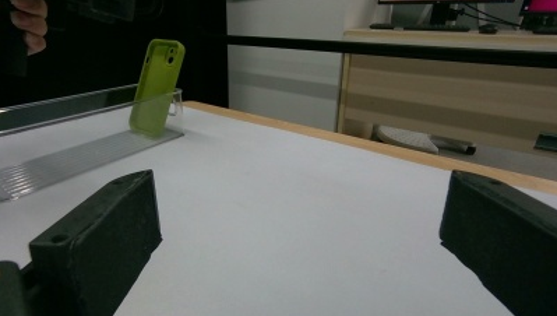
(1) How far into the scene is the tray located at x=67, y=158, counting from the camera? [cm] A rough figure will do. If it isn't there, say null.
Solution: 35
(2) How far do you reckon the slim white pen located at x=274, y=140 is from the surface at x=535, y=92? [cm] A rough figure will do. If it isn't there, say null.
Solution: null
